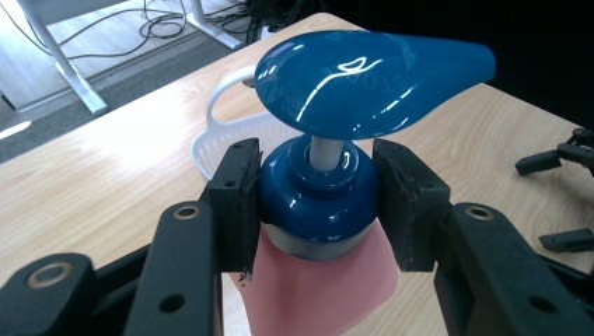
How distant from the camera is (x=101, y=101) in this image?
1345 mm

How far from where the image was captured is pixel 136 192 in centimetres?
34.2

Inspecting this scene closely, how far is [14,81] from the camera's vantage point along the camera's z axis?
145.8 centimetres

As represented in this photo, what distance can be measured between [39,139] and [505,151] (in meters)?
1.581

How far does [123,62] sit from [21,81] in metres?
0.462

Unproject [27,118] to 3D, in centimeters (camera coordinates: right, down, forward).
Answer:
(-117.3, -21.8, 131.2)

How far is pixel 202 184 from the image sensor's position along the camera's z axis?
350 mm

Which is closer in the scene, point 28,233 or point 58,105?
point 28,233

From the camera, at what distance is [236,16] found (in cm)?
187.9

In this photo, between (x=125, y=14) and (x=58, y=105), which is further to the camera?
(x=125, y=14)

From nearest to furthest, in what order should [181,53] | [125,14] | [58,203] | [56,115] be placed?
[58,203] < [56,115] < [181,53] < [125,14]

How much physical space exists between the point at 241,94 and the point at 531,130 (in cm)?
41.0

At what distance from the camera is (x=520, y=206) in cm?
33.8

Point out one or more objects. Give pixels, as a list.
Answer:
- loop handle (229,87)
- dark blue collar (318,203)

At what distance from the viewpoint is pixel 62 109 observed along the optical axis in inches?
53.17

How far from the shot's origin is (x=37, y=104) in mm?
1365

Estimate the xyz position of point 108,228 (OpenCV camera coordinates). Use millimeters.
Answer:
(-195, 63, 313)

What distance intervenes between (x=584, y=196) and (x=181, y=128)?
0.497 metres
